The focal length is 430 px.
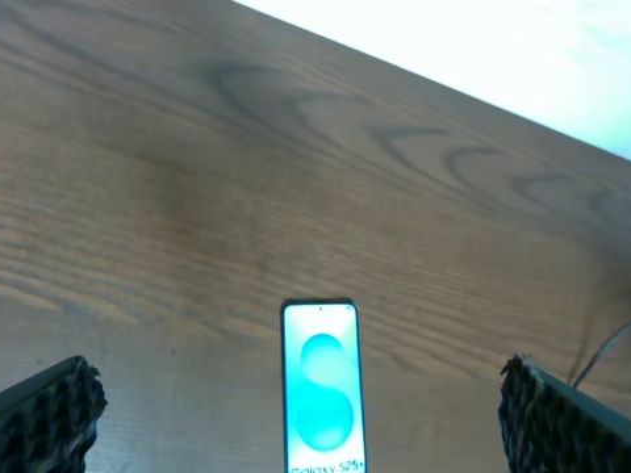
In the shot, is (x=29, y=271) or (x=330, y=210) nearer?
(x=29, y=271)

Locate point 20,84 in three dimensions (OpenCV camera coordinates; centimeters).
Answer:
(-25.4, -13.1, 35.9)

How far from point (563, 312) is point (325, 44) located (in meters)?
0.428

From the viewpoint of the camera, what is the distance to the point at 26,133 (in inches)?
13.85

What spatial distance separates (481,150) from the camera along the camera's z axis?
539 millimetres

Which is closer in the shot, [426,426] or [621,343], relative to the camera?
[426,426]

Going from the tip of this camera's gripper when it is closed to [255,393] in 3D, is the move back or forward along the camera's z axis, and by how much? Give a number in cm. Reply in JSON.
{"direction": "forward", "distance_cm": 27.5}

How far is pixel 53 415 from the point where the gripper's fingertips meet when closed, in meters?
0.049

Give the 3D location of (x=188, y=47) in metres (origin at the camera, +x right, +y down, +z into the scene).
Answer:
(-0.128, -0.189, 0.424)

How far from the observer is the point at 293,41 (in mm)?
472

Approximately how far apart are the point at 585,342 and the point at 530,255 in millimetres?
126

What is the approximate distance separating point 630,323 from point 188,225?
0.569 metres

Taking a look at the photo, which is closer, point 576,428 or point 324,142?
point 576,428

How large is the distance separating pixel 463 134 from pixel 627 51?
182mm

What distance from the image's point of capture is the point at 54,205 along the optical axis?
0.346 meters

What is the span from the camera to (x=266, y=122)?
1.430 ft

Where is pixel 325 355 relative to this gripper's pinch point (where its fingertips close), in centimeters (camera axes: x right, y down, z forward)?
(1.2, 7.5, 29.6)

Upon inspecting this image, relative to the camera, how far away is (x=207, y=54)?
430mm

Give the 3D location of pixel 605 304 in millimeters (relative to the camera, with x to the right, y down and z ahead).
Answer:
(374, 87, 555)

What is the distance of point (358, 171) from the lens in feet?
1.519

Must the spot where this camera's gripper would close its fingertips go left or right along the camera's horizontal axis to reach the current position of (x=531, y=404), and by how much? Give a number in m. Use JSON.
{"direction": "right", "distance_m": 0.046}

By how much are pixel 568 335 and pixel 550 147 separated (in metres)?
0.251

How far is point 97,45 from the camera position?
39.1 centimetres

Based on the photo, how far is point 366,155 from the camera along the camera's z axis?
18.58 inches

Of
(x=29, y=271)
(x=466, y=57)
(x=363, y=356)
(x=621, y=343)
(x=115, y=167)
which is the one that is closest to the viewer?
(x=29, y=271)

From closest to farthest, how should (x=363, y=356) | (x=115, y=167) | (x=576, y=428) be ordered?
(x=576, y=428) → (x=115, y=167) → (x=363, y=356)

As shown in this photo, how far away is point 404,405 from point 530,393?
1.185 feet
